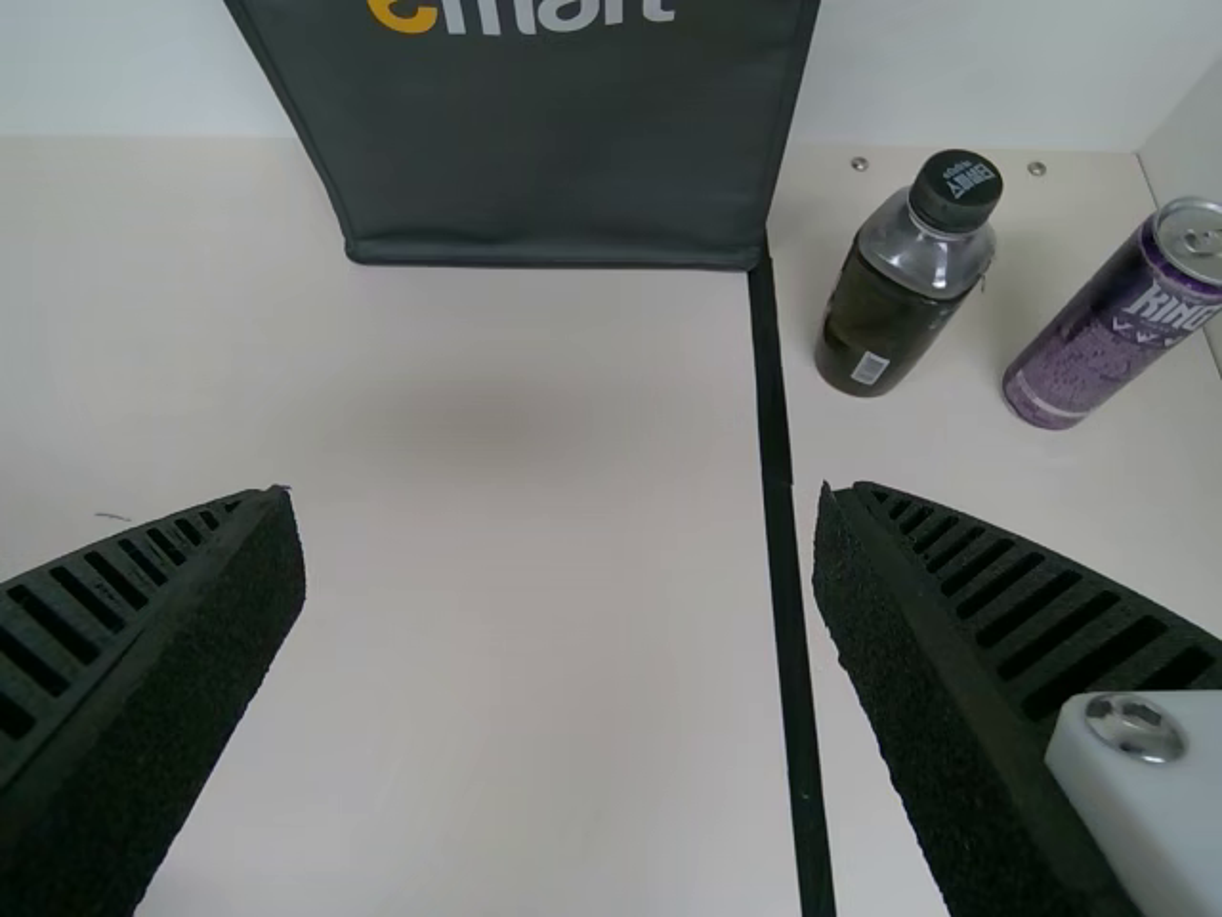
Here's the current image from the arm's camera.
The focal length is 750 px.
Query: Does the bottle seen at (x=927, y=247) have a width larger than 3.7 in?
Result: no
